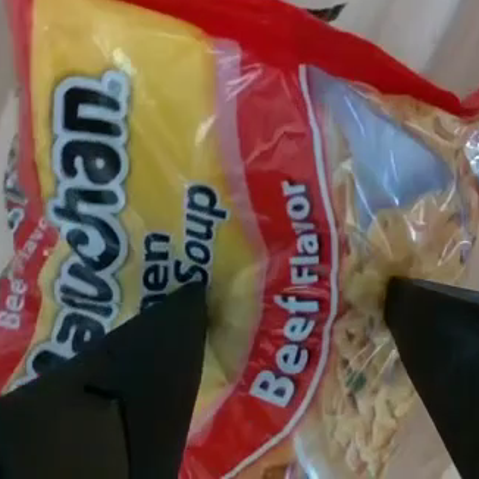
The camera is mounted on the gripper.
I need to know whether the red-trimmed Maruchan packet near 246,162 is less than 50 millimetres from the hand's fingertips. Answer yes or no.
yes
